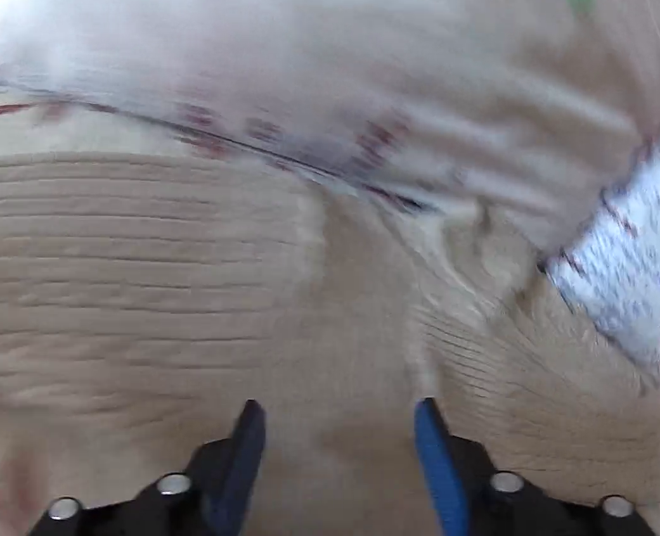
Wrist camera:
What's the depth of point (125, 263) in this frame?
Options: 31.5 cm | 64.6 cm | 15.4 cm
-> 15.4 cm
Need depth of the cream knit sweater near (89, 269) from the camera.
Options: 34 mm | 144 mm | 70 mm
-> 144 mm
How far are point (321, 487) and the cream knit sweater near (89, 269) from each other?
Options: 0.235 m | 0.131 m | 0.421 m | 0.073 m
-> 0.131 m
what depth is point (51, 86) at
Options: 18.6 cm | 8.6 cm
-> 18.6 cm
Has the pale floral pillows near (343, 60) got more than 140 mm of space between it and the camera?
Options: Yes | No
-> Yes
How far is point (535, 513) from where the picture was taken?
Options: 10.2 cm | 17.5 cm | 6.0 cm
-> 6.0 cm
